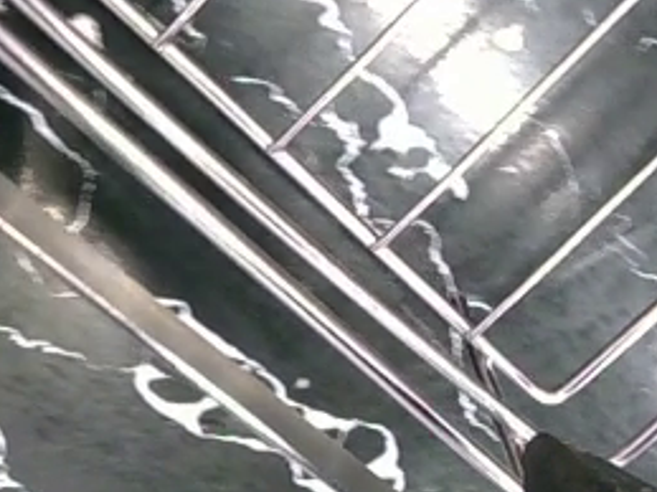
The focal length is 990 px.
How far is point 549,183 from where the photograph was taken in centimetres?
23.6

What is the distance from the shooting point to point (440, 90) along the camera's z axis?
223 mm

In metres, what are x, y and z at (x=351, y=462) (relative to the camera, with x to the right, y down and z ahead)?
(0.006, 0.056, 0.252)

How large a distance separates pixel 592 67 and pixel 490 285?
5.5 cm

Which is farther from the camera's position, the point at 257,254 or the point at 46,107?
the point at 257,254

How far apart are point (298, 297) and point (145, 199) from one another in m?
0.04

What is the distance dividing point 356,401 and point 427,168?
6.1cm

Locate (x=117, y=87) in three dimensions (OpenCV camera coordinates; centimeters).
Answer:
(-4.4, -3.3, 20.8)

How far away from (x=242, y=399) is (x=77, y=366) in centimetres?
4.1

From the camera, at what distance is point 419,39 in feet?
0.72

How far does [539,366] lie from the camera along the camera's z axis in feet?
0.83

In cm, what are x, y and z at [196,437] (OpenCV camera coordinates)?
(-3.3, 4.7, 24.0)

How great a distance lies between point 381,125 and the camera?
0.22m

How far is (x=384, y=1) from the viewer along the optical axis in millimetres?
214

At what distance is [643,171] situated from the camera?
24.1cm

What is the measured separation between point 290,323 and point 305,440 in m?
0.03

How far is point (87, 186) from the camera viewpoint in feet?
0.70

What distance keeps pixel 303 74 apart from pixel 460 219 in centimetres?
5.1

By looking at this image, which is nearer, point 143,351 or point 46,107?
point 46,107

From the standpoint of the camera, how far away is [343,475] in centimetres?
25.3
